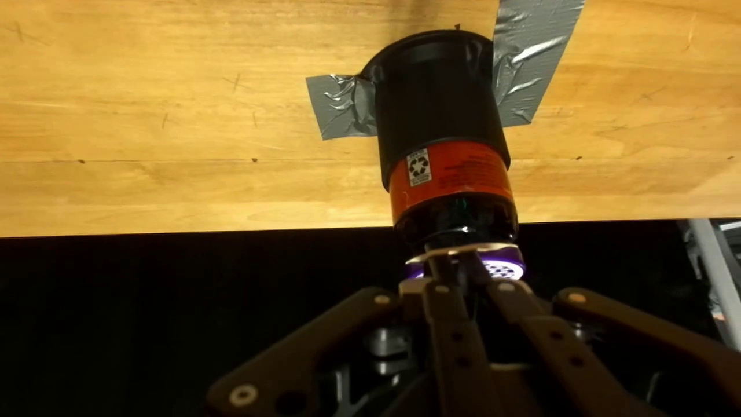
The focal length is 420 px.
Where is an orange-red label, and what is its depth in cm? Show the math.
Location: (454, 167)
Edge pixels: (389, 188), (504, 165)
Span in the image = √((504 − 389)² + (188 − 165)²) = 117 px
Real span ≈ 6.6 cm
Depth = focal length × real span / span in the image = 420 × 6.6 / 117 = 23.7 cm
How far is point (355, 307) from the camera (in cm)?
11.7
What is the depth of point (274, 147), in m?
0.341
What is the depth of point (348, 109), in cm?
30.4
